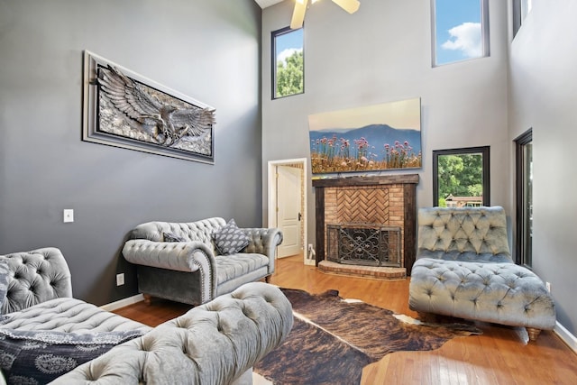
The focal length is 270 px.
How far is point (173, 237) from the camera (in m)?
3.02
